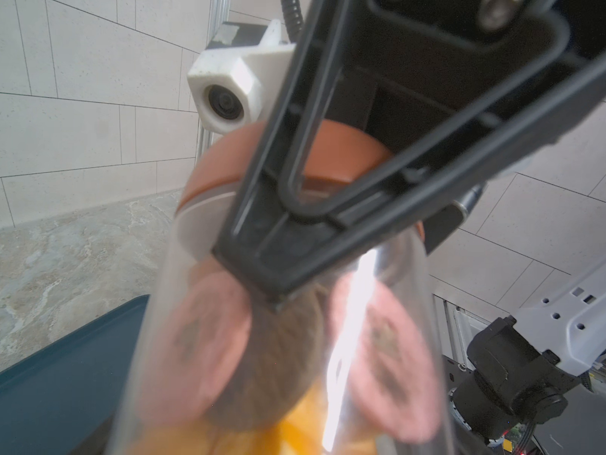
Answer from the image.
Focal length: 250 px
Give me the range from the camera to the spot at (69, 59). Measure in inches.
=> ~16.1 inches
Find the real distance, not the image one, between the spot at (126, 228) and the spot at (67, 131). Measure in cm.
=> ~19.3 centimetres
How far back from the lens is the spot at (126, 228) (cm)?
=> ~47.5 centimetres
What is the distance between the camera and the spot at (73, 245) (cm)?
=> ~39.3 centimetres
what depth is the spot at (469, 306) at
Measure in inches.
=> ~25.2 inches
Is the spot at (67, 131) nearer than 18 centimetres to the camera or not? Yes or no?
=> no
